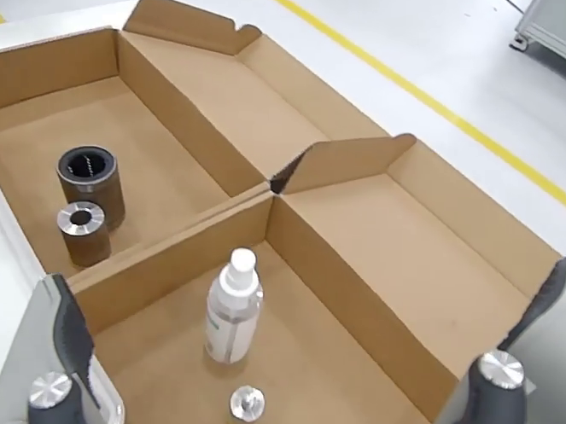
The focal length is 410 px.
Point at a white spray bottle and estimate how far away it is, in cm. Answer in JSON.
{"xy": [232, 310], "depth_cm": 28.1}
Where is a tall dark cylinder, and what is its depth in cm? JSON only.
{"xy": [90, 177], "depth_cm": 35.6}
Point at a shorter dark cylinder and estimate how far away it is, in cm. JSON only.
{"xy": [84, 232], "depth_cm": 34.8}
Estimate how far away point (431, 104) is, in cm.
174.8
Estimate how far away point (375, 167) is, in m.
0.499
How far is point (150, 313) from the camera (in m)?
0.369
